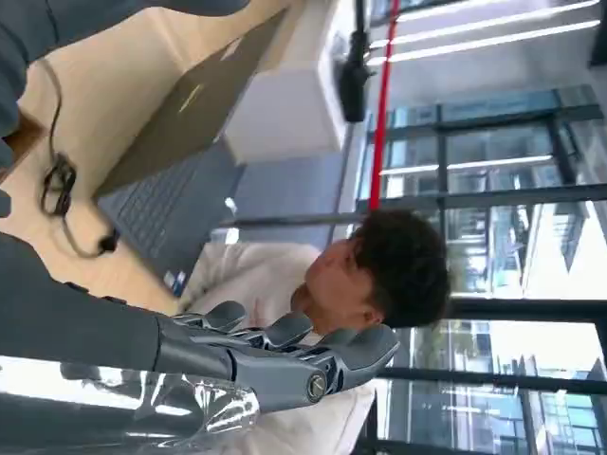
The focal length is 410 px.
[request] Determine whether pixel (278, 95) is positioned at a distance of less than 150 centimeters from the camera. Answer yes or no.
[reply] yes
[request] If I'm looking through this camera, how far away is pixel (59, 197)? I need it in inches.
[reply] ~19.2 inches
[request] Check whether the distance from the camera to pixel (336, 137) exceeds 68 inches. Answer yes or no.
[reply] no
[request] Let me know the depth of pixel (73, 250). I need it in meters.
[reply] ~0.513 meters
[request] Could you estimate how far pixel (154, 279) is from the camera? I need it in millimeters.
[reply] ~675 millimeters
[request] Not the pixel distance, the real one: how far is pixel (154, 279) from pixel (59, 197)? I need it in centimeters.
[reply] ~22.9 centimeters
